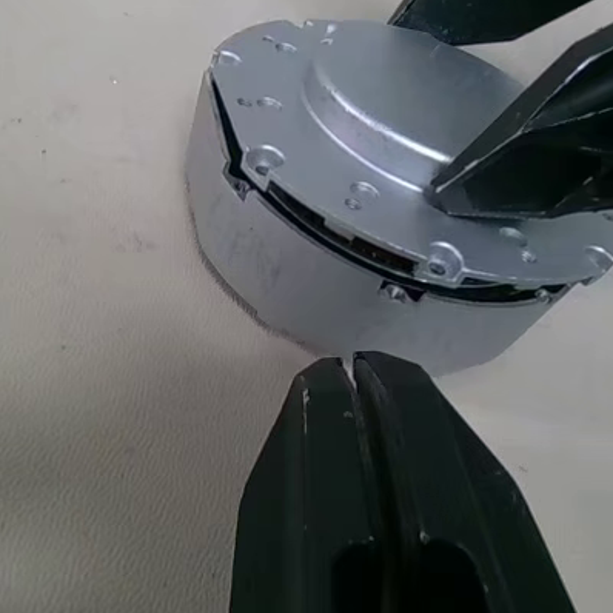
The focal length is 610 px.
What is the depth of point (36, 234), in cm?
13.1
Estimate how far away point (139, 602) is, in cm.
9.8
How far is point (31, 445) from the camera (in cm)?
10.7
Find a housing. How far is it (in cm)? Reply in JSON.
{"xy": [298, 279], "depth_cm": 11.8}
